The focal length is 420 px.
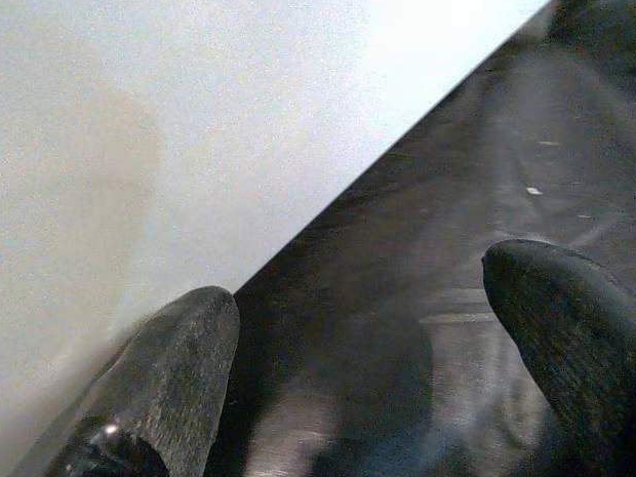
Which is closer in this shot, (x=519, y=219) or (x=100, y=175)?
(x=100, y=175)

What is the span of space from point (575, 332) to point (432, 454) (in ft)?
0.232

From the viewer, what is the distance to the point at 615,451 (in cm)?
6.2

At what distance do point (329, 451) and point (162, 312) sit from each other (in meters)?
0.070

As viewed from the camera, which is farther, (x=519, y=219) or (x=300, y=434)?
(x=519, y=219)

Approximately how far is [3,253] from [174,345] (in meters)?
0.034

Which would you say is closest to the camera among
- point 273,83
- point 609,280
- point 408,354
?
point 609,280

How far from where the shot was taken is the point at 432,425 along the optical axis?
125 millimetres

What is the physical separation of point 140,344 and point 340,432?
0.244 ft

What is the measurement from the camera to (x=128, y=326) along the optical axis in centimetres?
9.0

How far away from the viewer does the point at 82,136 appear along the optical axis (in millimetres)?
73

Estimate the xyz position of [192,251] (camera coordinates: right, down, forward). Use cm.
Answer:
(-2.9, 0.3, 9.7)

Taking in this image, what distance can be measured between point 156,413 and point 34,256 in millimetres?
37

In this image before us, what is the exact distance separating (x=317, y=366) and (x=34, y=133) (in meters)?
0.098

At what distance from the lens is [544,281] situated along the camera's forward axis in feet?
0.253

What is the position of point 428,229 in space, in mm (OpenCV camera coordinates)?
(45, -4, 171)

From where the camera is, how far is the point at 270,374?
13.0 cm

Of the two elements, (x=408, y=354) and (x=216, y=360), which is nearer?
(x=216, y=360)

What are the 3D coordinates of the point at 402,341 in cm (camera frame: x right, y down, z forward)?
(2.8, 3.4, 13.9)

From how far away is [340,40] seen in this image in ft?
0.359

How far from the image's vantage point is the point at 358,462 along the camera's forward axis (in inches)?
4.62

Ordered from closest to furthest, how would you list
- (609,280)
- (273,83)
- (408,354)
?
(609,280)
(273,83)
(408,354)

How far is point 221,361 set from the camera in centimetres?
8.6
